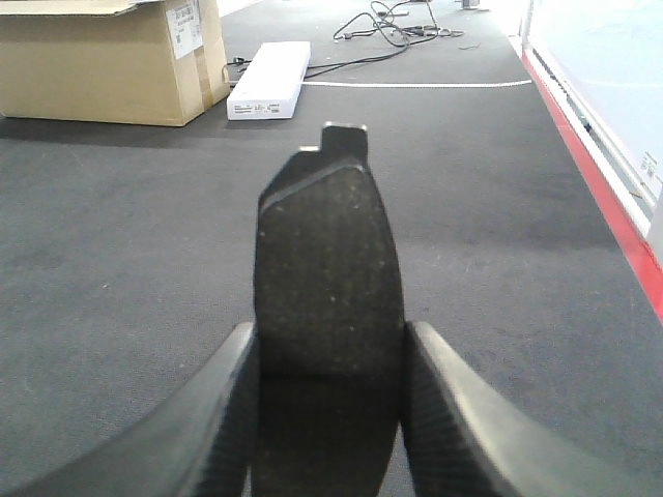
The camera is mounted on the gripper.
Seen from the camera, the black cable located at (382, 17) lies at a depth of 209 cm.
